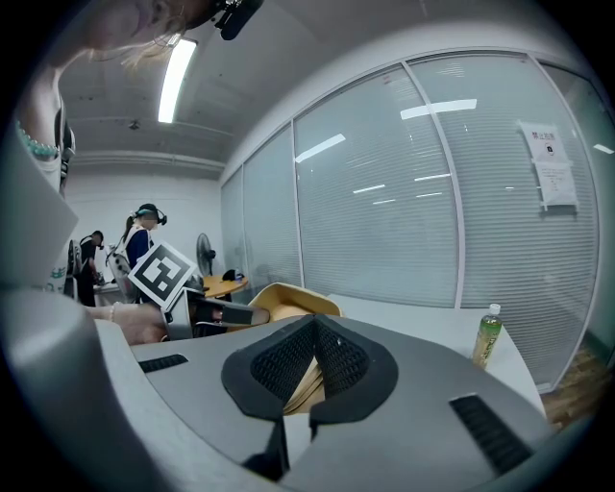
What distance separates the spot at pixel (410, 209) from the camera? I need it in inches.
About 26.8in
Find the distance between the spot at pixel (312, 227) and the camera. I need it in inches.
About 43.9in
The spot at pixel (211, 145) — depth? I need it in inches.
About 87.9in
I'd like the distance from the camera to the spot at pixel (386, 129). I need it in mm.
About 694mm
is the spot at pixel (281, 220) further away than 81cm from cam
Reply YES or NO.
YES
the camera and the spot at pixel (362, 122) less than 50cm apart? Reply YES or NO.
NO
